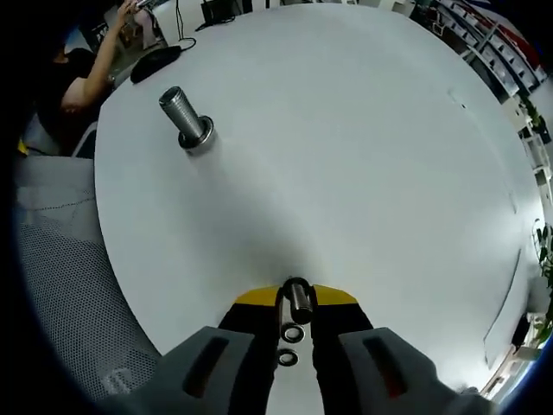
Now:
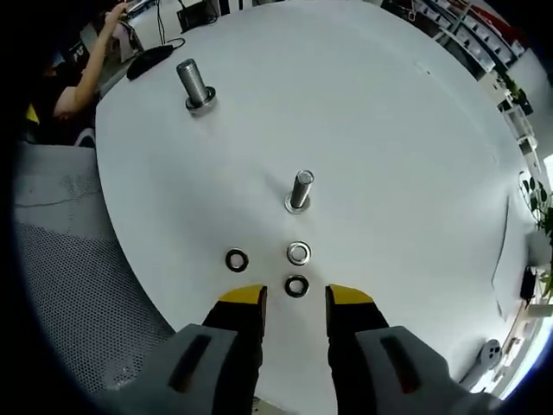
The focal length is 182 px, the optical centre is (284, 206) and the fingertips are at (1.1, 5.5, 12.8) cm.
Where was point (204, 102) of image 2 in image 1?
[201, 138]
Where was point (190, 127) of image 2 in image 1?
[185, 167]
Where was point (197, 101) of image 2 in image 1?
[192, 138]
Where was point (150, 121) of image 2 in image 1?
[147, 146]
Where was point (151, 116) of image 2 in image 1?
[149, 139]
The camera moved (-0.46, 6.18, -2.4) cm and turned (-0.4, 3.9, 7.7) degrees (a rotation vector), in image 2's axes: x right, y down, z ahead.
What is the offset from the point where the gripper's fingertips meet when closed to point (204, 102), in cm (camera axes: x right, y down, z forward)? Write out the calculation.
In image 1: (201, 138)
Lens distortion: too large to triangulate
Depth by eye: about 15.6 cm
Right of the camera: about -8.6 cm
Down from the camera: about -11.0 cm
Offset = (right, down, depth) - fingertips = (-8.6, -11.0, 15.6) - (1.1, 5.5, 12.8) = (-9.7, -16.5, 2.8) cm
Would closing now pinch that exact spot? no
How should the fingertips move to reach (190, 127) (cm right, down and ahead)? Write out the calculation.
In image 1: (185, 167)
Lens distortion: too large to triangulate
Depth by eye: about 17.2 cm
Right of the camera: about -10.7 cm
Down from the camera: about -8.9 cm
Offset = (right, down, depth) - fingertips = (-10.7, -8.9, 17.2) - (1.1, 5.5, 12.8) = (-11.8, -14.4, 4.4) cm
Would closing now pinch that exact spot? no
